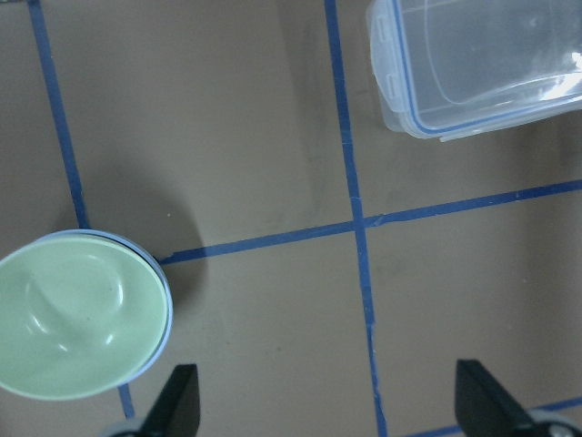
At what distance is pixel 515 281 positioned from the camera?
16.73 inches

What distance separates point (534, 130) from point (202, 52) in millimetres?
316

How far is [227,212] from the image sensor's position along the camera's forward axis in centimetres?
38.7

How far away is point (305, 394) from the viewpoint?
1.397 ft

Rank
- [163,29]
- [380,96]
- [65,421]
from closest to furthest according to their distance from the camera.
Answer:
[163,29], [380,96], [65,421]

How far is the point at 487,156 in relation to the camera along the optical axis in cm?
40.2

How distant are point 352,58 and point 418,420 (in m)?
0.369

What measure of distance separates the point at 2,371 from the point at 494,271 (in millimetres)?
438

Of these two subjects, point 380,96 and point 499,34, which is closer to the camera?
point 499,34

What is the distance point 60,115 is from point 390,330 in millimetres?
362

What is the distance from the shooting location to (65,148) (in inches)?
14.35

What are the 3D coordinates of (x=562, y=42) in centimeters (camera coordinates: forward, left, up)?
(33.3, -21.4, 14.0)

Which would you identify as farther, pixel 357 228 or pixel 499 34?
pixel 357 228

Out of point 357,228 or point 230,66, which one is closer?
point 230,66

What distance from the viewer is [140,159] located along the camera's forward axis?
372 millimetres

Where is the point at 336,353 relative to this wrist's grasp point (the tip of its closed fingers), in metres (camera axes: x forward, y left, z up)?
(0.261, -0.031, -0.077)

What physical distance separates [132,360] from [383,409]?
0.255 meters

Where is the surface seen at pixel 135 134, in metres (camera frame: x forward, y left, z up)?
(0.368, 0.137, 0.073)

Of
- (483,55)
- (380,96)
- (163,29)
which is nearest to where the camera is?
(483,55)

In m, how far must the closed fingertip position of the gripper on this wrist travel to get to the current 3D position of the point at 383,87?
0.236

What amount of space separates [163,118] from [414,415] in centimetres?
38.6

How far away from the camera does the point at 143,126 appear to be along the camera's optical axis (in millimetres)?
367

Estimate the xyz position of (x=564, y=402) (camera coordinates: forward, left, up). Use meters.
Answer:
(0.459, -0.296, -0.201)

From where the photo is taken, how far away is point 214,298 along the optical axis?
1.314 ft

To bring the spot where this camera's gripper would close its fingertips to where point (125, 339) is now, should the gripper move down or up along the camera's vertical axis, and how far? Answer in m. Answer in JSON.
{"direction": "down", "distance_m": 0.049}

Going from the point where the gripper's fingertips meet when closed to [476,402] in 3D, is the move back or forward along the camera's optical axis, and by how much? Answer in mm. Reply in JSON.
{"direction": "back", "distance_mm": 31}

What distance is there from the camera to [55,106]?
0.357m
